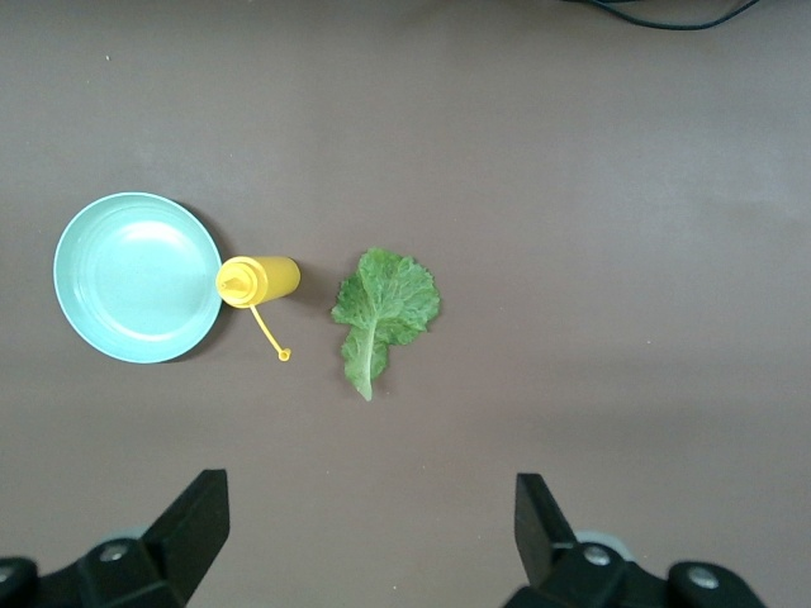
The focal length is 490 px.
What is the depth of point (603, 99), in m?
0.555
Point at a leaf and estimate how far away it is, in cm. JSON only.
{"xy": [385, 304], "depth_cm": 57.0}
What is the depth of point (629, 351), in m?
0.590
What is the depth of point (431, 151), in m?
0.566
